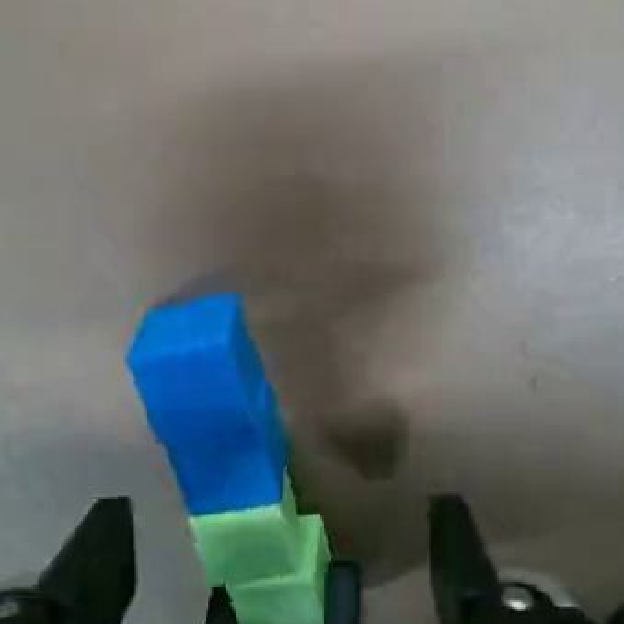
fingertip closer (the blue cube at (210,404) or the green cube at (267,573)): The green cube.
